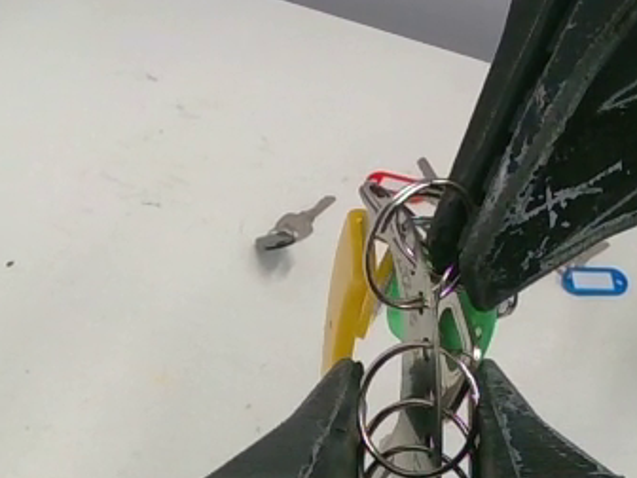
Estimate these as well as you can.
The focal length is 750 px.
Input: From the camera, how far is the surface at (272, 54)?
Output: 68.8 cm
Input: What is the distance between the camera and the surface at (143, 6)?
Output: 73.4 cm
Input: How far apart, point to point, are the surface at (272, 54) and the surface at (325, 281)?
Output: 26.7 cm
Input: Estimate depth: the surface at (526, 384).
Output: 45.3 cm
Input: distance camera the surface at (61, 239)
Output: 53.3 cm
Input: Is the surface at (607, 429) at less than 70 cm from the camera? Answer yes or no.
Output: Yes
